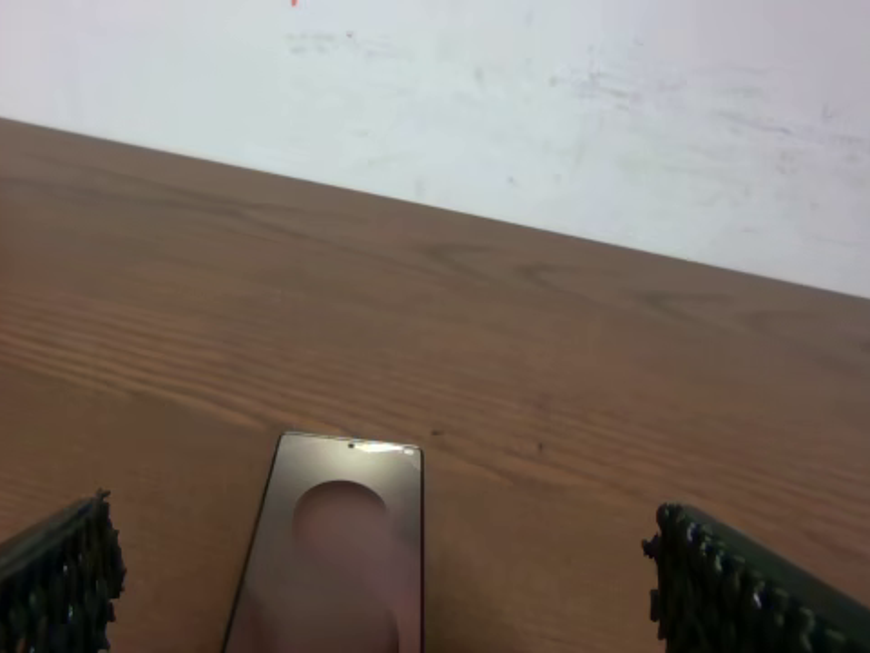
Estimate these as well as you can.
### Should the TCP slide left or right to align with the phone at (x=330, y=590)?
Left.

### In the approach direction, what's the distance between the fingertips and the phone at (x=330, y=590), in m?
0.105 metres.

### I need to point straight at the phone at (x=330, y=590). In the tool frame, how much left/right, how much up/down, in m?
Left 0.030 metres, down 0.139 metres.

